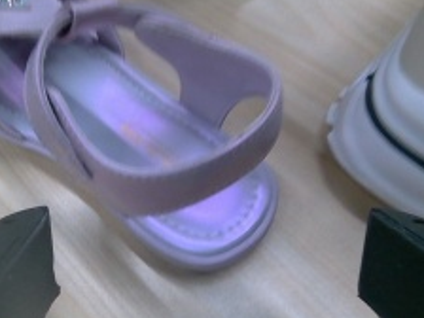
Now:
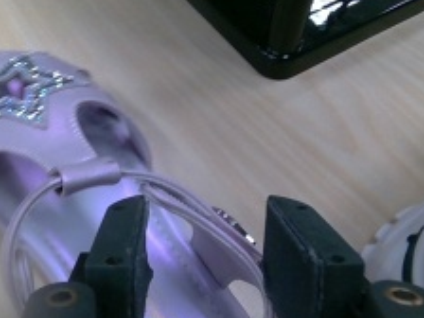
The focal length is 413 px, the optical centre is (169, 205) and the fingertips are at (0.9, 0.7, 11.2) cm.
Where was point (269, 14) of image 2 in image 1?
out of view
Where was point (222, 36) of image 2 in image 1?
out of view
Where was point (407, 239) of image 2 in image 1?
[365, 79]
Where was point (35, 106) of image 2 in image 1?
out of view
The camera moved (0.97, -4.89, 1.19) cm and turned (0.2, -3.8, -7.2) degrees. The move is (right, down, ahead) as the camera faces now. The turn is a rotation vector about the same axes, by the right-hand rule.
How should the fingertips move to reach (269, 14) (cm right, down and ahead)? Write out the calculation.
In image 1: out of view, so can't triangulate
Estimated depth ~ 21.2 cm
Right of the camera = (x - centre x) * depth / focal length = (269 - 169) * 21.2 / 413 = 5.1 cm
Down from the camera = (y - centre y) * depth / focal length = (14 - 205) * 21.2 / 413 = -9.8 cm
From the fingertips = (right, down, depth) - fingertips = (5.1, -9.8, 21.2) - (0.9, 0.7, 11.2) = (4.2, -10.5, 10.0) cm
Would the fingertips close on that exact spot? no
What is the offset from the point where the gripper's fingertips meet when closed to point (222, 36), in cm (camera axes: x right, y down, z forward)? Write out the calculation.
In image 1: out of view, so can't triangulate
Estimated depth ~ 22.4 cm
Right of the camera = (x - centre x) * depth / focal length = (222 - 169) * 22.4 / 413 = 2.9 cm
Down from the camera = (y - centre y) * depth / focal length = (36 - 205) * 22.4 / 413 = -9.2 cm
From the fingertips = (right, down, depth) - fingertips = (2.9, -9.2, 22.4) - (0.9, 0.7, 11.2) = (2.0, -9.9, 11.2) cm
Would the fingertips close on that exact spot? no
